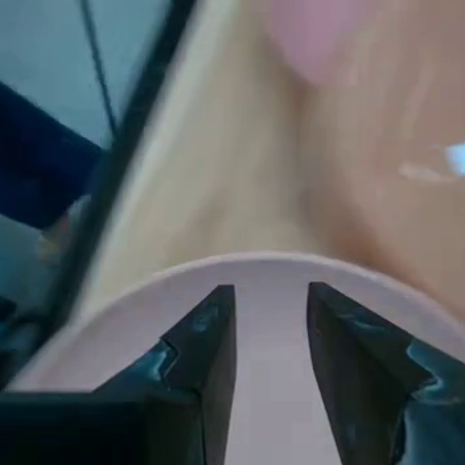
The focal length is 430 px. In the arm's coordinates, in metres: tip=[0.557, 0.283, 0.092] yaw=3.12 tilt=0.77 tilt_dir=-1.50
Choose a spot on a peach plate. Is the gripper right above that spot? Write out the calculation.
Peach plate: pixel (260, 297)
Spot straight below the gripper: (267, 354)
Gap right in the image ≈ -0.003 m
Gap up in the image ≈ 0.024 m
Image right, in the arm's axes = (cos(yaw), sin(yaw)) = (cos(3.12), sin(3.12)) = (-1.000, 0.022)
Image up, in the arm's axes = (-sin(yaw), cos(yaw)) = (-0.022, -1.000)
Move = gap right * image right + gap up * image up = -0.003 * (-1.000, 0.022) + 0.024 * (-0.022, -1.000) = (0.002, -0.024) m
New position = tip + move = (0.557, 0.283) + (0.002, -0.024) = (0.559, 0.259) m
Length of the move = sqrt(0.002^2 + (-0.024)^2) = 0.024 m
Lined up (within 0.02 m)? 0.024 >= 0.02, so no
